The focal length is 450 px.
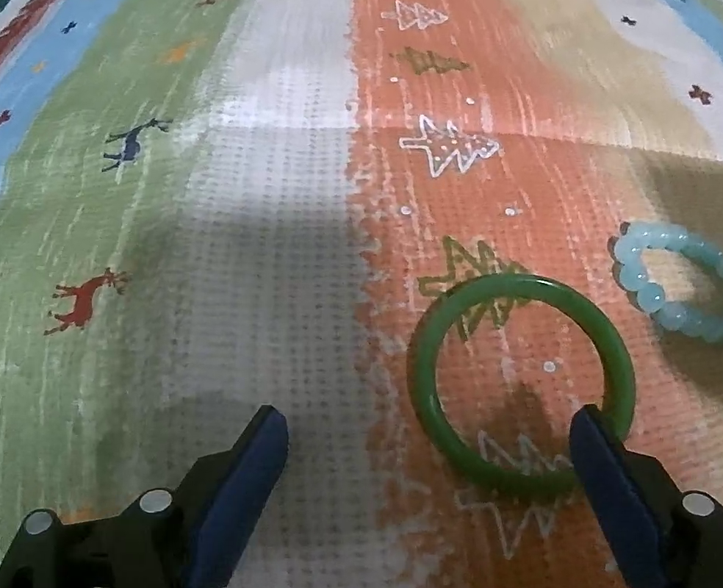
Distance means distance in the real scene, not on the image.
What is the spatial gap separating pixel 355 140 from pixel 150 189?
8.7 centimetres

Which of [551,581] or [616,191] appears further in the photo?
[616,191]

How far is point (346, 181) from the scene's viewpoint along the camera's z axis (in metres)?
0.169

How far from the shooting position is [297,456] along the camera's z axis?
0.390 feet

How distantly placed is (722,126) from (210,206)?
301 mm

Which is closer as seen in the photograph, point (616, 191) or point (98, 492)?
point (98, 492)

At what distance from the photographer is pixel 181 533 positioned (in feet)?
0.229

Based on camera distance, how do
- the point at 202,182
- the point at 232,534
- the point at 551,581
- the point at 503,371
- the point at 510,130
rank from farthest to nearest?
the point at 510,130 → the point at 202,182 → the point at 503,371 → the point at 551,581 → the point at 232,534

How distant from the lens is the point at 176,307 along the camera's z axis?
5.52 inches

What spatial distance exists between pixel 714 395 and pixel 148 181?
0.776 feet

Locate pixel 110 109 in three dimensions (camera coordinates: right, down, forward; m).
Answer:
(-0.133, -0.094, 0.194)

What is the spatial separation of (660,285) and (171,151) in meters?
0.209

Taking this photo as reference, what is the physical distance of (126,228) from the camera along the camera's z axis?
6.15 inches

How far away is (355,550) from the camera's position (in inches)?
4.17

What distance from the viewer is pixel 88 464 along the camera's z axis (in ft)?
0.372

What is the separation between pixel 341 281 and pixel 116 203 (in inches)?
3.96

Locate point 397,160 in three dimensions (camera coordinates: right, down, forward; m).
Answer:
(0.013, -0.053, 0.175)

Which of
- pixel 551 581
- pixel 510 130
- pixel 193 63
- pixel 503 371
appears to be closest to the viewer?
pixel 551 581

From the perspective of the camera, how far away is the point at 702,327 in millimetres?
139

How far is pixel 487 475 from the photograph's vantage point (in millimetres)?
116

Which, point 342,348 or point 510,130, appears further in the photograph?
point 510,130

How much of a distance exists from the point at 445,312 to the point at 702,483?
109mm

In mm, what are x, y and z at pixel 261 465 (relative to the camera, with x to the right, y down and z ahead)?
(-24, 39, 98)
